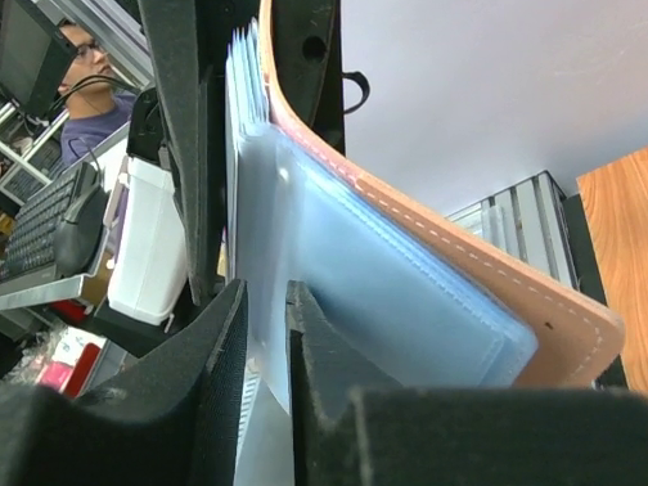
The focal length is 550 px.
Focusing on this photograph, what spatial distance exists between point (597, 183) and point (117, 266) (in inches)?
20.42

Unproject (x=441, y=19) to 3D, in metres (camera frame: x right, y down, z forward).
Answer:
(0.125, -0.239, 0.589)

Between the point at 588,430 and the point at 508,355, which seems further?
the point at 508,355

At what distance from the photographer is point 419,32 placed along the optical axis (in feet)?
1.978

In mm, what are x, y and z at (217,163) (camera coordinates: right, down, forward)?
(-34, -25, 175)

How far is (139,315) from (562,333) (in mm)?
390

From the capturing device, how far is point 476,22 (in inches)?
23.05

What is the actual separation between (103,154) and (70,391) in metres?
3.148

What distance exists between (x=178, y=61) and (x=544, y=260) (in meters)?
0.527

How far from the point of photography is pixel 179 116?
177mm

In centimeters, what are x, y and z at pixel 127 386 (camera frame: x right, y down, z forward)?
(-2.8, 2.0, 7.7)

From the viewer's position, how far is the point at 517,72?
2.025ft

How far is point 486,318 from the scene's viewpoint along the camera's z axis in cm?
10.8

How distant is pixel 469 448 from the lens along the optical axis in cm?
3.3

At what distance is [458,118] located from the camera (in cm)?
66.8

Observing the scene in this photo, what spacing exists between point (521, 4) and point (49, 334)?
4.007 m

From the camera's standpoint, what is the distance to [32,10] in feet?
1.570

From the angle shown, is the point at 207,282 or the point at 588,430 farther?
the point at 207,282

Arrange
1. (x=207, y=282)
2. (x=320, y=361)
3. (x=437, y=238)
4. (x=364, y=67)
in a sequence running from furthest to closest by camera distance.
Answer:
(x=364, y=67), (x=207, y=282), (x=437, y=238), (x=320, y=361)

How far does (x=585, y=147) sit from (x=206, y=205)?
0.614m

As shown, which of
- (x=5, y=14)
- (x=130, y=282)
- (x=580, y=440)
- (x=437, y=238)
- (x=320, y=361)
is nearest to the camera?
(x=580, y=440)

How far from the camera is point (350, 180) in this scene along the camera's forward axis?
0.384 feet

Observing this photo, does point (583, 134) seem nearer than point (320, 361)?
No
